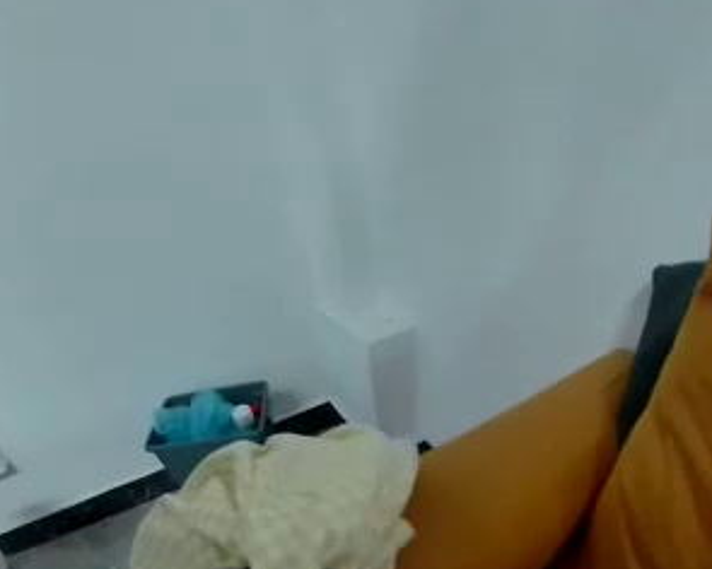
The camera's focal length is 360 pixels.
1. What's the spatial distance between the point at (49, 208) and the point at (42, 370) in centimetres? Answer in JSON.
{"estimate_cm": 34.3}
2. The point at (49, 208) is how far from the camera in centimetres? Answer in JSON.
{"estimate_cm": 56.0}
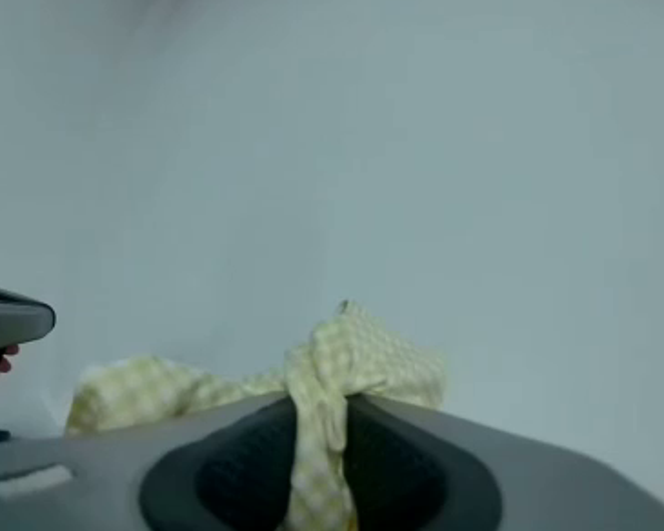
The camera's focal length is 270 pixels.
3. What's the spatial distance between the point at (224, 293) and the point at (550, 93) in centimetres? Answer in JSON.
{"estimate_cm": 71.8}
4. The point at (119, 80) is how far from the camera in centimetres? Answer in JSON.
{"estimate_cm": 87.5}
